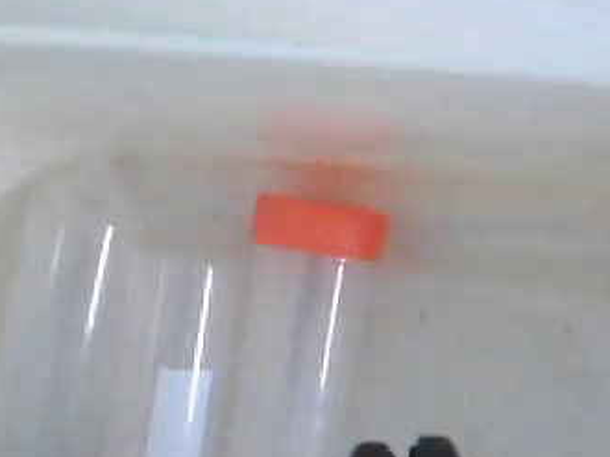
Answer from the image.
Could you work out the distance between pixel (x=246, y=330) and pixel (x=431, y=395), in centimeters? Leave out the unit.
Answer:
5.2
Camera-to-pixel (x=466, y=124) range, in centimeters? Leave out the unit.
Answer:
23.5
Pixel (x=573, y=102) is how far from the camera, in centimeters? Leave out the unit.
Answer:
23.2
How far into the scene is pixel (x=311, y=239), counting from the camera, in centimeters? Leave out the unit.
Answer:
23.5
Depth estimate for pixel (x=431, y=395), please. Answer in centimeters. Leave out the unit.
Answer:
23.9
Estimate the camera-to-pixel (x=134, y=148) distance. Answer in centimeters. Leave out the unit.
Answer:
24.3
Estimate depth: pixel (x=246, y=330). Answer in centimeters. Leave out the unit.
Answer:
24.3
